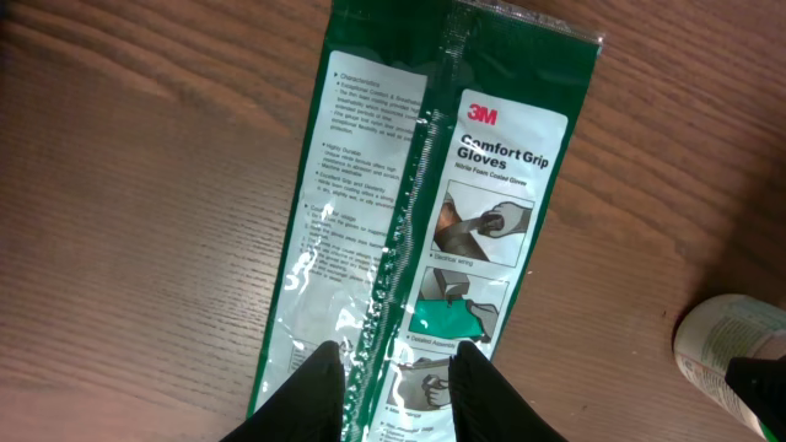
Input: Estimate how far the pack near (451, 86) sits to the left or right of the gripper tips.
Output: 2.9 cm to the right
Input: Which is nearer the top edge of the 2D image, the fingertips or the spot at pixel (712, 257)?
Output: the spot at pixel (712, 257)
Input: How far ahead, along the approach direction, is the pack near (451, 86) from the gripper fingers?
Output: 14.2 cm
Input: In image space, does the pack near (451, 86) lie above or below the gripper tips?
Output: above
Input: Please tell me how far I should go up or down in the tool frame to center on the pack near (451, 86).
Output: 4.4 cm up
